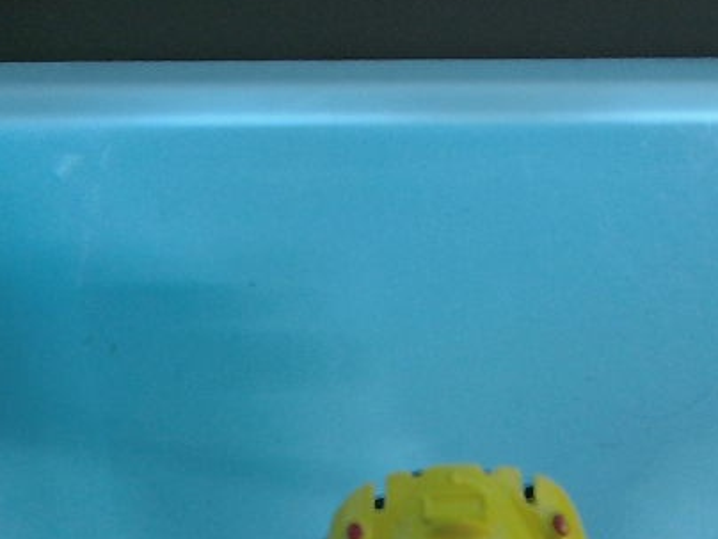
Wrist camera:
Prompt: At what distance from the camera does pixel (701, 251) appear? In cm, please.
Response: 20

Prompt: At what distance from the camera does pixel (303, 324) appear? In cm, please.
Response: 21

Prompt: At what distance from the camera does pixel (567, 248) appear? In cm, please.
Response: 20

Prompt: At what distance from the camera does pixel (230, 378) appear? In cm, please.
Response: 21

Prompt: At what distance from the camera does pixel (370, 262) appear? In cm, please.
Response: 20

